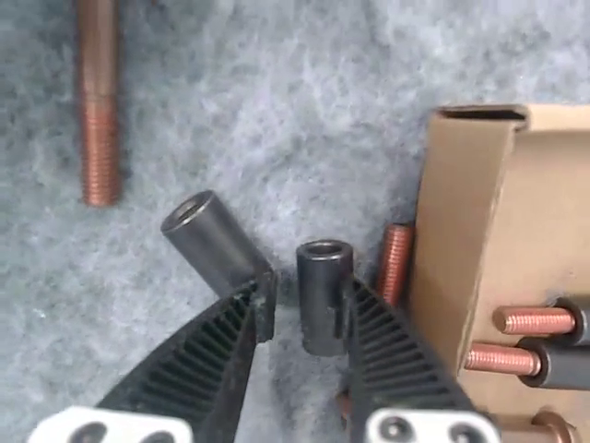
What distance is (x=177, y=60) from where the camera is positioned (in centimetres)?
11.8

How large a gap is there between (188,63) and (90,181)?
43 millimetres

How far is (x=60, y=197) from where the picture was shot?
117mm

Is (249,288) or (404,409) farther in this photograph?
(249,288)

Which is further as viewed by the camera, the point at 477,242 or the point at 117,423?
the point at 477,242

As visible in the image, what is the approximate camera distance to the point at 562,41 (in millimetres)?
148

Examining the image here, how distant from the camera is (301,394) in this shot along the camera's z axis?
14.9cm

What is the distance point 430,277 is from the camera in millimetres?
130

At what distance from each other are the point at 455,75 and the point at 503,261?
7.2 centimetres

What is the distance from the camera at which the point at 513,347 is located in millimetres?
169

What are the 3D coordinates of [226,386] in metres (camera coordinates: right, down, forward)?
(-0.017, 0.035, 0.090)

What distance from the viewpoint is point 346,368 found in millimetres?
152

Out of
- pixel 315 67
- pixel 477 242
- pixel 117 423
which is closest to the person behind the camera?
pixel 117 423

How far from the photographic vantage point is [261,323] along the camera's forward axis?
0.116 meters

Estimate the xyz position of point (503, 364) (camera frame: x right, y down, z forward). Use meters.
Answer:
(0.075, 0.054, 0.158)

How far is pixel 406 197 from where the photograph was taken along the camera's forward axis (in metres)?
0.144

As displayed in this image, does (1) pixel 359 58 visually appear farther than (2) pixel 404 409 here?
Yes

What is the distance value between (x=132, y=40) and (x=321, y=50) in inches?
2.13

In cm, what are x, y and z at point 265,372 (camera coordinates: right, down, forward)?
(-1.4, 5.2, 14.4)

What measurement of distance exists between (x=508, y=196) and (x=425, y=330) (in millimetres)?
61

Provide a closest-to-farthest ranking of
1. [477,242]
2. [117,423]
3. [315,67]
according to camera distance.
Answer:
[117,423] → [477,242] → [315,67]

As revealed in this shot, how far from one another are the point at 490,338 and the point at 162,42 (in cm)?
15.6

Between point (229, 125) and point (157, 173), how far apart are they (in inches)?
1.00
